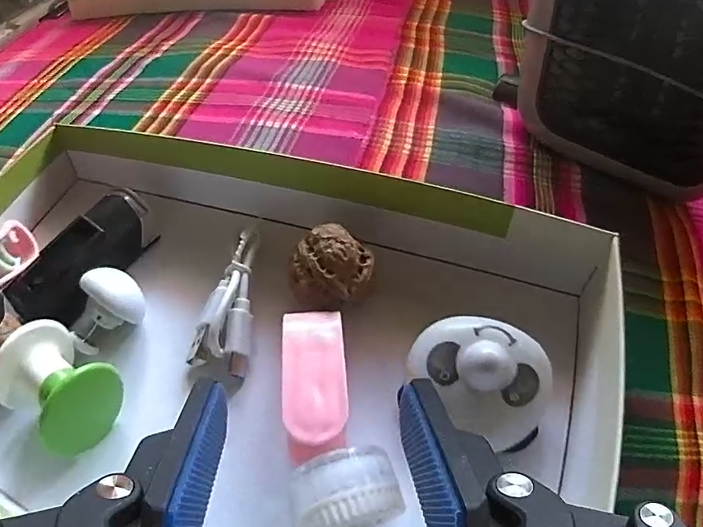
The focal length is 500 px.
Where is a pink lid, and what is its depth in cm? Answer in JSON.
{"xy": [314, 372], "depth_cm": 13.2}
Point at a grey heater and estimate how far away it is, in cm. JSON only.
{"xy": [653, 21], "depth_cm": 14.5}
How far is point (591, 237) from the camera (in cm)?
14.5
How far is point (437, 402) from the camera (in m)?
0.106
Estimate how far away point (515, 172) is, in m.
0.217
